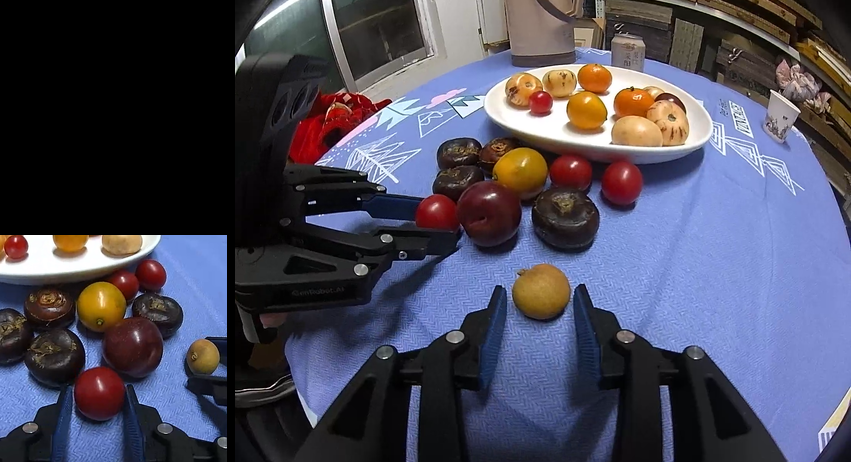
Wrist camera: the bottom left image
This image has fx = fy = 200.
the red tomato near <99, 393> width estimate ... 2.9 cm
depth to the red tomato near <99, 393> ... 10.5 cm
